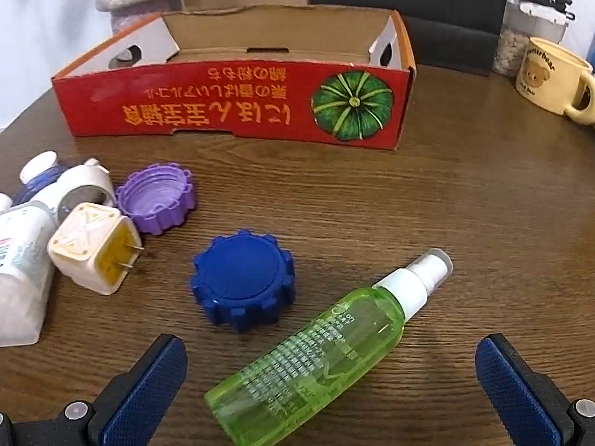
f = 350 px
The breadth of the green spray bottle is about 3.1 centimetres.
In camera coordinates, the blue cap has a depth of 15.9 centimetres.
The bear mug @ (557, 76) and the cream plug adapter @ (94, 246) sit about 47.6 centimetres from each other.
